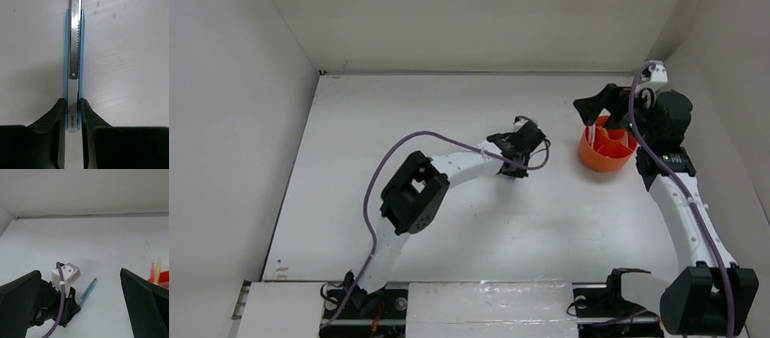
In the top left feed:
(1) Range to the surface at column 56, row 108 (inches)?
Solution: Approximately 4.3 in.
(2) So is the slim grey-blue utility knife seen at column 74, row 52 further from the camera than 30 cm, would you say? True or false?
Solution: False.
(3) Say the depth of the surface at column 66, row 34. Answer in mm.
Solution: Approximately 129 mm.
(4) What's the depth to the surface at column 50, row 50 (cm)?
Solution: Approximately 13.5 cm.
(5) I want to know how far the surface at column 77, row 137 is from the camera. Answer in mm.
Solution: Approximately 165 mm.
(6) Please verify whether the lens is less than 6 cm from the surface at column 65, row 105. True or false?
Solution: False.
